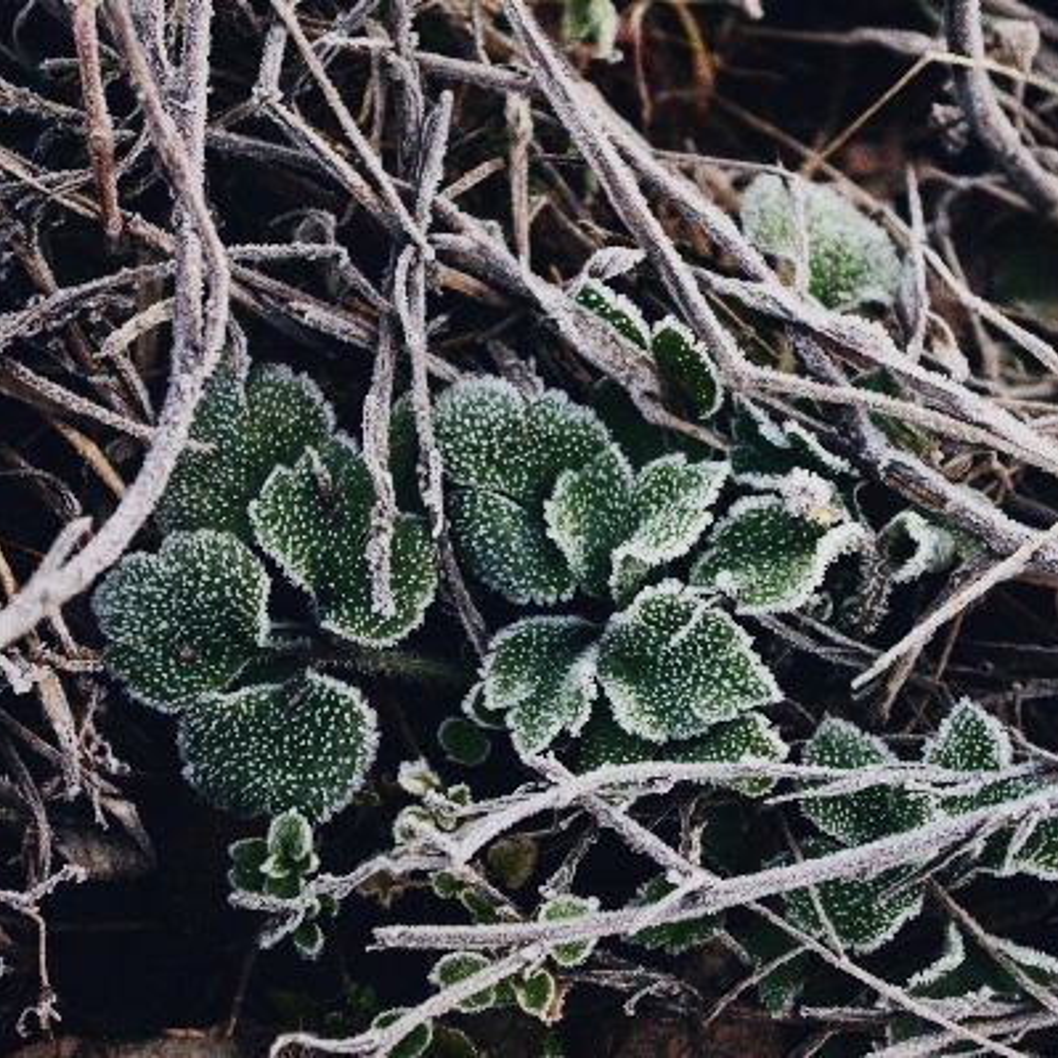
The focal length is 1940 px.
Teleop here, how wide is the rosette of leaves at (226, 600) so I can set the jaws? Use a full sentence. To grasp the rosette of leaves at (226, 600), the gripper must open about 0.046 metres.
How far back from the lens is the rosette of leaves at (226, 600)? Use a full sentence. The rosette of leaves at (226, 600) has a depth from the camera of 0.274 metres.
